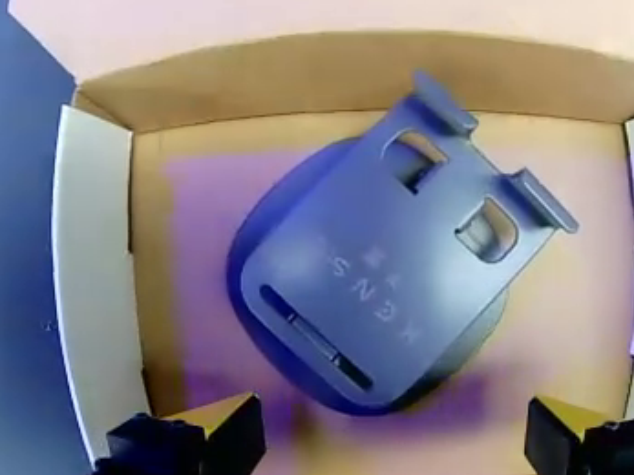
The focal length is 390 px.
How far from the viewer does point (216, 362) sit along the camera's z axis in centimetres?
12.6

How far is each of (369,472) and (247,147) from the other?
11.8 cm

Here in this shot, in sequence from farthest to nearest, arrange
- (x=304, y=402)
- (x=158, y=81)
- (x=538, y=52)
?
(x=304, y=402)
(x=158, y=81)
(x=538, y=52)

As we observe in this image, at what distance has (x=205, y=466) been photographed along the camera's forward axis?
2.74 inches

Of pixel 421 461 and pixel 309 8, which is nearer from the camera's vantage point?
pixel 309 8

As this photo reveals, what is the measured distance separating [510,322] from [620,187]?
63 mm

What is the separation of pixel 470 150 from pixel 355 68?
0.04 m

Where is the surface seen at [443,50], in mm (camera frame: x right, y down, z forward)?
(29, -47, 84)

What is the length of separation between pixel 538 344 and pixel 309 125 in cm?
10.3

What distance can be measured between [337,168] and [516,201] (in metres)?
0.05

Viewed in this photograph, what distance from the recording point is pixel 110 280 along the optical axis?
12.4 cm

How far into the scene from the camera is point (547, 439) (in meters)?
0.07

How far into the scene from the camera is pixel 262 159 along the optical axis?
12.3cm

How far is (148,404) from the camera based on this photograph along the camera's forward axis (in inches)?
5.17

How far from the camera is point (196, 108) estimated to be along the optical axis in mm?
116

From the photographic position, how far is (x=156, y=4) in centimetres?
8.1

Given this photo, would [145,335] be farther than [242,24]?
Yes

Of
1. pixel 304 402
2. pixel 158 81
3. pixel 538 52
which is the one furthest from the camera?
pixel 304 402

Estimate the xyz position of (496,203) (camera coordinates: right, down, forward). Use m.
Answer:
(0.045, -0.009, 0.089)

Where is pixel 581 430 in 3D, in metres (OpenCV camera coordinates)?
(0.057, 0.043, 0.063)

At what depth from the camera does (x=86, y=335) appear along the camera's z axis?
0.11 m

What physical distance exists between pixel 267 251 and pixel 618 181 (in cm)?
11.7

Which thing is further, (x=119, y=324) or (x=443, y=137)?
(x=119, y=324)
